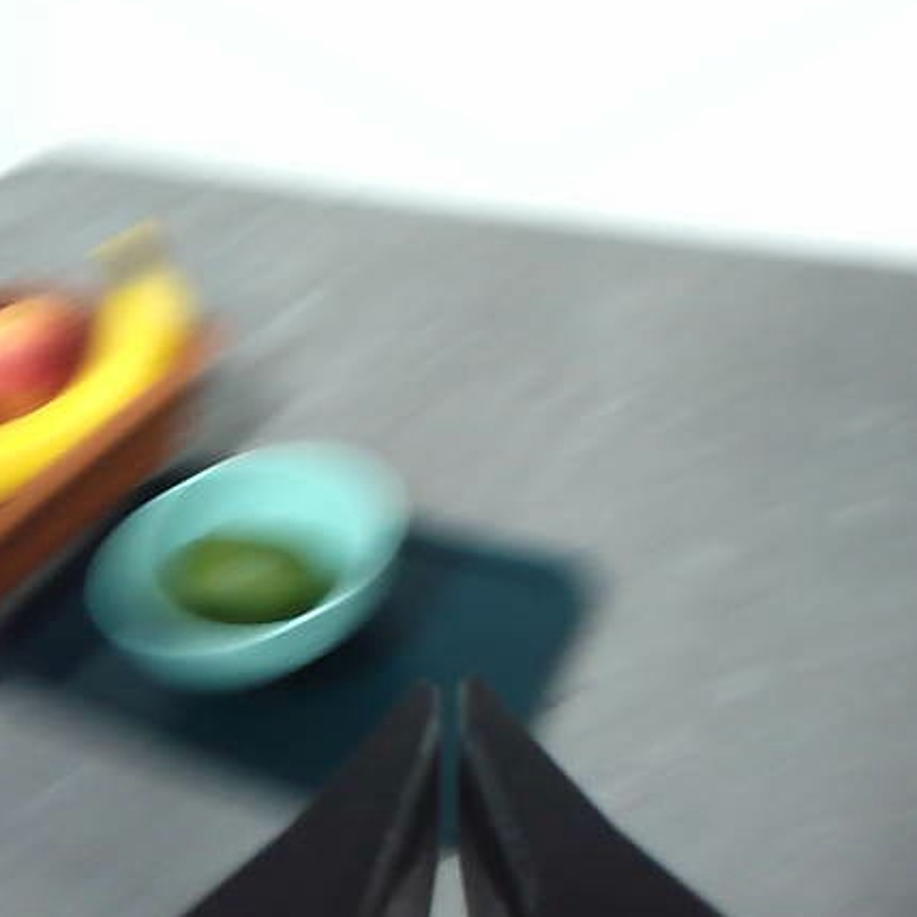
If you stood beside the camera facing the same way as the lens, which side is the teal bowl at (320, 495) on, right or left? Left.
Suppose another picture is butted against this photo's right edge. Is the teal bowl at (320, 495) nearer that shared border than the opposite edge? No.
